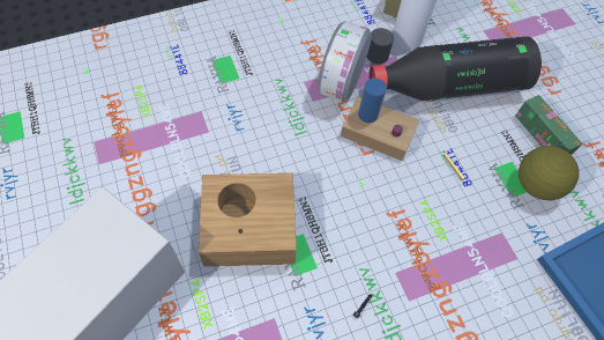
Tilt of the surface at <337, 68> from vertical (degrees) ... 37
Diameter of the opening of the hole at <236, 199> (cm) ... 3.7
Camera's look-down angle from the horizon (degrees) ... 61
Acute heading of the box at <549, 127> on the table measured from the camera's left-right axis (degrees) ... 63
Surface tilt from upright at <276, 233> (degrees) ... 90
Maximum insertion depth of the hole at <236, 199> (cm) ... 3.4
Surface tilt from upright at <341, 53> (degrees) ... 59
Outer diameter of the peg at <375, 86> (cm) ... 2.3
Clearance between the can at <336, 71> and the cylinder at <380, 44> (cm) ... 1.0
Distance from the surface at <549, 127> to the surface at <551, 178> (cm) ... 7.8
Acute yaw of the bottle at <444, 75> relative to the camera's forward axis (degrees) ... 76
